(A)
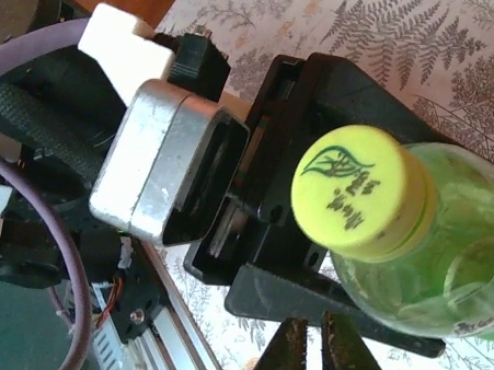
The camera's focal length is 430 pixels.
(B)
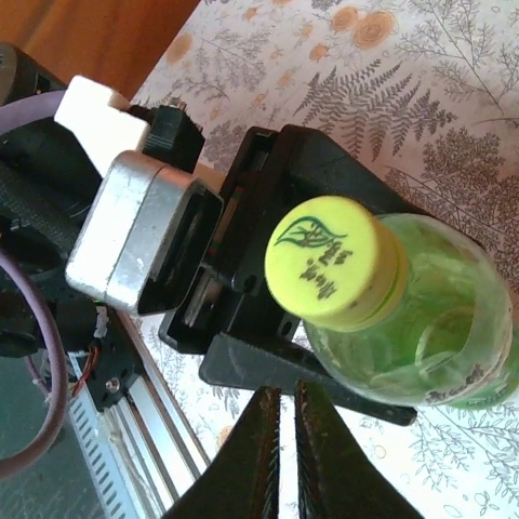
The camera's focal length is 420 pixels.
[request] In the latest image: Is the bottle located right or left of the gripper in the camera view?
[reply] right
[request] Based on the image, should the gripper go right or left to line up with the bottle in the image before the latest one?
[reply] right
